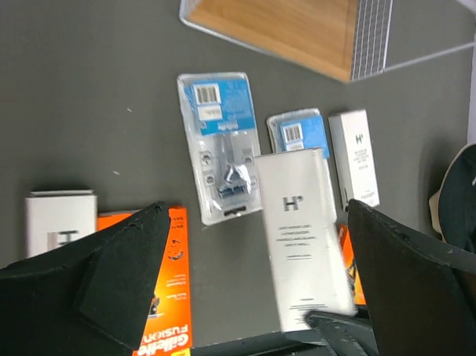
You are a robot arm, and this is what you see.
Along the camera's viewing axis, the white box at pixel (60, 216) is 0.30 meters out.
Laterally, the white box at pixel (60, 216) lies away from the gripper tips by 0.20 meters left.
